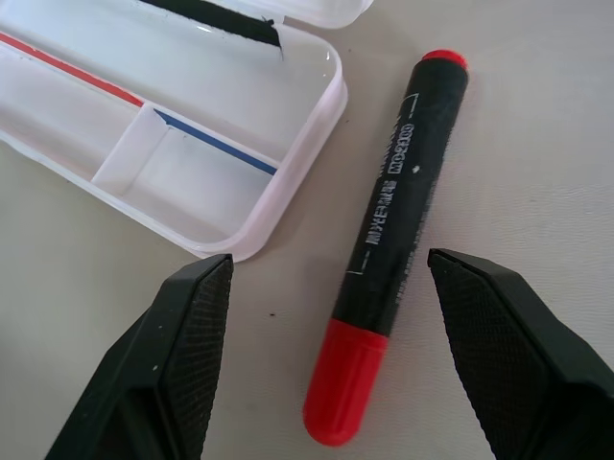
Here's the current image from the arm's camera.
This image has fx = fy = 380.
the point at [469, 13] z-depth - 149 millimeters.
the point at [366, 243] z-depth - 117 millimeters.
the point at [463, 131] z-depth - 138 millimeters.
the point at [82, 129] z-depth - 160 millimeters.
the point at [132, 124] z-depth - 148 millimeters.
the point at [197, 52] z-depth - 161 millimeters.
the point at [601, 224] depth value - 121 millimeters.
